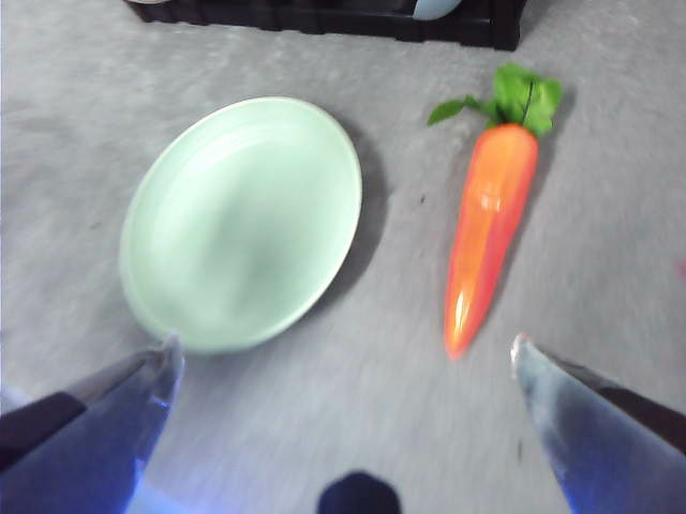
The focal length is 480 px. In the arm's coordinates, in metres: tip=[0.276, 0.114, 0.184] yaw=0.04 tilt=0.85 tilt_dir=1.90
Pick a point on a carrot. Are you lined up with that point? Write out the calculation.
Carrot: at (520, 111)
Where the gripper would land if lowered vertically: (438, 418)
Error right in the picture ~ 0.068 m
Error up in the picture ~ 0.176 m
Picture right, in the arm's axes = (cos(yaw), sin(yaw)) = (cos(0.04), sin(0.04)) = (0.999, 0.040)
Picture up, in the arm's axes = (-sin(yaw), cos(yaw)) = (-0.040, 0.999)
Move = error right * picture right + error up * picture up = 0.068 * (0.999, 0.040) + 0.176 * (-0.040, 0.999) = (0.061, 0.179) m
Goal = tip + move = (0.276, 0.114) + (0.061, 0.179) = (0.337, 0.293) m
Length of the move = sqrt(0.061**2 + 0.179**2) = 0.189 m
Lined up (within 0.02 m)? 0.189 >= 0.02, so no
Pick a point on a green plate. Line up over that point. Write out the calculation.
Green plate: at (241, 222)
Where the gripper would land if lowered vertically: (438, 418)
Error right in the picture ~ -0.144 m
Error up in the picture ~ 0.150 m
Picture right, in the arm's axes = (cos(yaw), sin(yaw)) = (cos(0.04), sin(0.04)) = (0.999, 0.040)
Picture up, in the arm's axes = (-sin(yaw), cos(yaw)) = (-0.040, 0.999)
Move = error right * picture right + error up * picture up = -0.144 * (0.999, 0.040) + 0.150 * (-0.040, 0.999) = (-0.150, 0.144) m
Goal = tip + move = (0.276, 0.114) + (-0.150, 0.144) = (0.126, 0.258) m
Length of the move = sqrt((-0.150)**2 + 0.144**2) = 0.208 m
Lined up before moving (within 0.02 m)? 0.208 >= 0.02, so no
